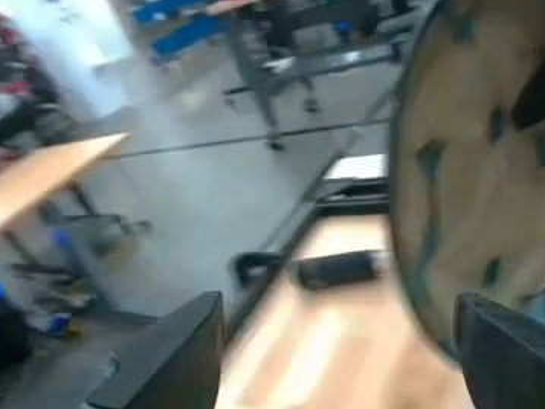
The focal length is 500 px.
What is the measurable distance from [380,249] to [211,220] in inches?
91.48

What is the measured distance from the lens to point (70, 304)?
2.503m

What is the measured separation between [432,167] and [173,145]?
4.236 metres

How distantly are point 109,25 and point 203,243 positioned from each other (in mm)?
3474

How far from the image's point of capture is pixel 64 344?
2.350m

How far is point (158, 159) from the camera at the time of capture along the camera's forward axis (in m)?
4.160

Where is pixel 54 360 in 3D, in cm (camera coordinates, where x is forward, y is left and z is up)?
(226.2, 99.4, -71.5)

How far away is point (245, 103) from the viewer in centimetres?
456.7

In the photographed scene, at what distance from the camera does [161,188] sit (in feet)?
11.804

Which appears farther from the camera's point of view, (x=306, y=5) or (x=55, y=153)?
(x=306, y=5)

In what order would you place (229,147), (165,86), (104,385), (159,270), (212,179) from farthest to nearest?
(165,86), (229,147), (212,179), (159,270), (104,385)

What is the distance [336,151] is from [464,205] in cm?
277.4

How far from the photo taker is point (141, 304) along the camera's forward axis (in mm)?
2335

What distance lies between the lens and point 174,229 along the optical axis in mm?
2936

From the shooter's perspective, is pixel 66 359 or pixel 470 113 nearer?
pixel 470 113

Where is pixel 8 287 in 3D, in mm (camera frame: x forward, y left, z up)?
(2853, 1501, -476)

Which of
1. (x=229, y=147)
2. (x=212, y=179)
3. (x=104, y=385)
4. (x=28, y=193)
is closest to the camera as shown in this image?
(x=104, y=385)

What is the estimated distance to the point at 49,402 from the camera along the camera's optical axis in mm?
60

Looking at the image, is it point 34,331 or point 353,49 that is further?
point 353,49

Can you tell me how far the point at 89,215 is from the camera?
3291 millimetres

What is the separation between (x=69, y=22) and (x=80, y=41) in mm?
211

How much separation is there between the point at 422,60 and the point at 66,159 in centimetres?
206.6

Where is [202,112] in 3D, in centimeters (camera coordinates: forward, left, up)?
(486.1, 67.3, 88.8)
